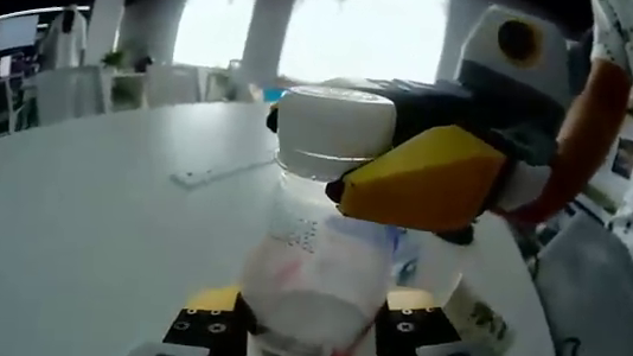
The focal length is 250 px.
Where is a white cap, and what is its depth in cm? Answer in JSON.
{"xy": [333, 129], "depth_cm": 6.1}
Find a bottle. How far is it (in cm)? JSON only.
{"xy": [315, 284], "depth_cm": 7.8}
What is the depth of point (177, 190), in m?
0.34
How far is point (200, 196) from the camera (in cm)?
33.7
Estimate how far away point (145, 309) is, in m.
0.16
